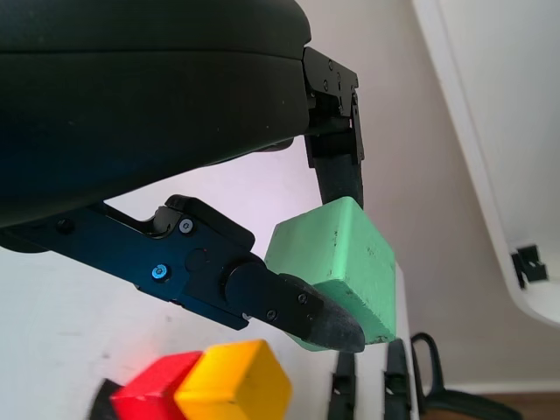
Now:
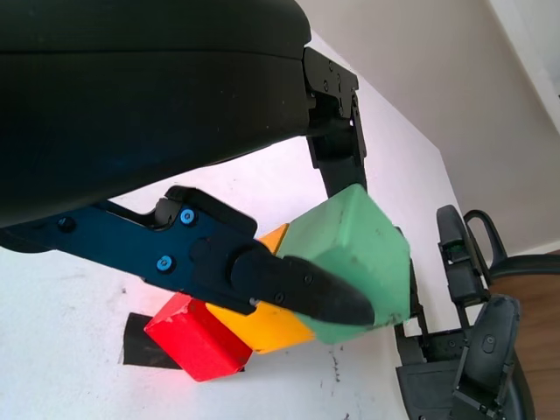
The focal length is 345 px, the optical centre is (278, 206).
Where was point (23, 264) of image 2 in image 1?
[33, 314]
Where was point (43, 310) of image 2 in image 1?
[35, 361]
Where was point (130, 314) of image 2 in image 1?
[105, 380]
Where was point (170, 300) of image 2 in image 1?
[145, 373]
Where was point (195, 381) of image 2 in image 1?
out of view
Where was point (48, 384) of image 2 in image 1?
out of view
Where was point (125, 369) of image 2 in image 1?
out of view
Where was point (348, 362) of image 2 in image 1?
out of view
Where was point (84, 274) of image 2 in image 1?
[78, 333]
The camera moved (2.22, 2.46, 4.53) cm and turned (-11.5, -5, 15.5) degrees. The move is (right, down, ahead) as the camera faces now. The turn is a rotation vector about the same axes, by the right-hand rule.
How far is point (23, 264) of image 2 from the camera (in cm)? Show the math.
Match in image 1: (33, 314)
Lens distortion: small
Without the rotation = (33, 314) rotated by (11.5, 5, -15.5) degrees = (112, 289)
Parallax in x = 112 − 23 = 89 px
Pixels from centre = 112 − 278 = -166 px
Depth = (focal length × move right − pixels from centre × move ahead) / parallax = (345 × 2.22 − (-166) × 4.53) / 89 = (765.9 − (-751.98)) / 89 = 1517.88 / 89 = 17.1 cm
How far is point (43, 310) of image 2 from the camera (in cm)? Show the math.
Match in image 1: (35, 361)
Lens distortion: small
Without the rotation = (35, 361) rotated by (11.5, 5, -15.5) degrees = (128, 326)
Parallax in x = 128 − 43 = 85 px
Pixels from centre = 128 − 278 = -150 px
Depth = (focal length × move right − pixels from centre × move ahead) / parallax = (345 × 2.22 − (-150) × 4.53) / 85 = (765.9 − (-679.5)) / 85 = 1445.4 / 85 = 17.0 cm
